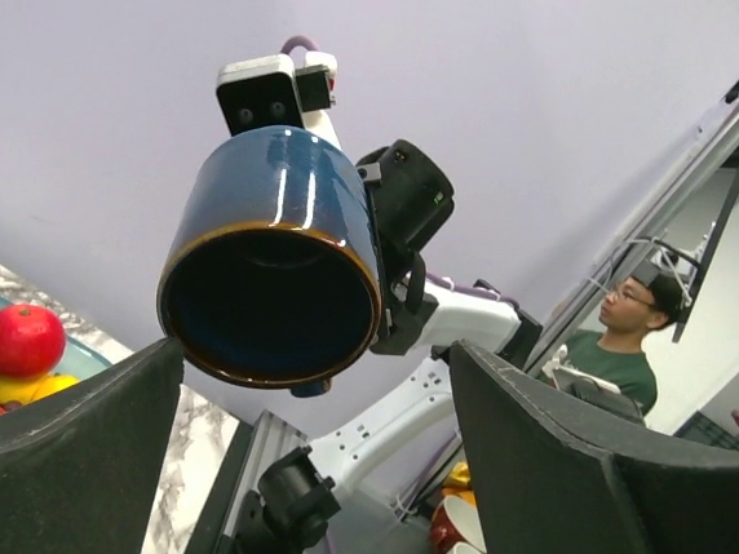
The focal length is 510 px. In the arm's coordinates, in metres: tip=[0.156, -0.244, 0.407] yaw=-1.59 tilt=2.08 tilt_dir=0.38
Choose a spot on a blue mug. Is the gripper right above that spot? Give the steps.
Blue mug: pixel (268, 256)
Going straight down, the gripper lands at: (315, 351)
Error right in the picture ≈ -0.027 m
Error up in the picture ≈ 0.043 m
Picture right, in the arm's axes = (cos(yaw), sin(yaw)) = (cos(-1.59), sin(-1.59)) = (-0.019, -1.000)
Picture up, in the arm's axes = (-sin(yaw), cos(yaw)) = (1.000, -0.019)
Move = error right * picture right + error up * picture up = -0.027 * (-0.019, -1.000) + 0.043 * (1.000, -0.019) = (0.044, 0.026) m
Goal = tip + move = (0.156, -0.244) + (0.044, 0.026) = (0.200, -0.218) m
Length of the move = sqrt(0.044^2 + 0.026^2) = 0.051 m
Lined up (within 0.02 m)? 0.051 >= 0.02, so no
